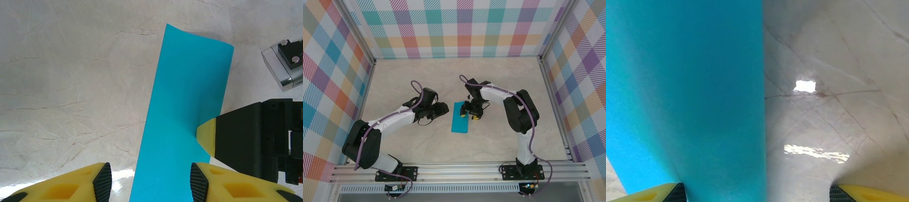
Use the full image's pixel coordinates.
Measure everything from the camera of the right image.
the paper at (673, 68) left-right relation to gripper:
left
